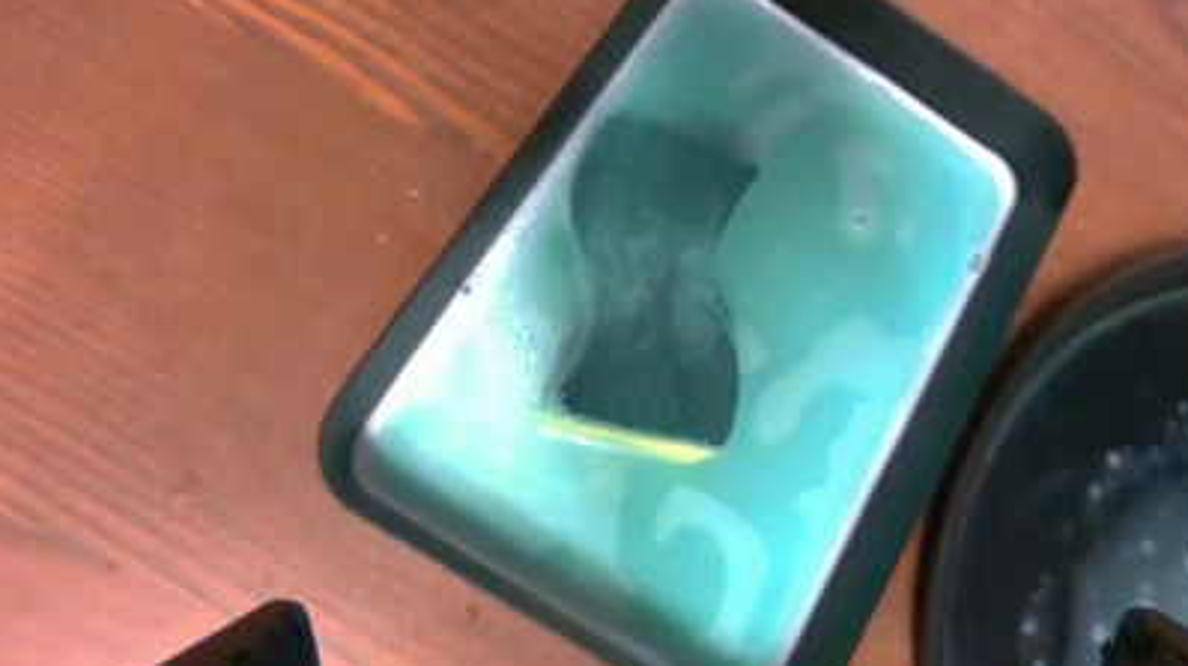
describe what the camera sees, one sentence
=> A dark sponge with a yellow edge sits in a dark-rimmed rectangular tray with a teal inside, on a reddish-brown wooden surface next to a round dark container.
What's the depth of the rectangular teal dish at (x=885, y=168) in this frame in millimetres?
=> 403 millimetres
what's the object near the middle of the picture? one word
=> Sponge
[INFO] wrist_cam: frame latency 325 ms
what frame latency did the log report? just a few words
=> 325 ms
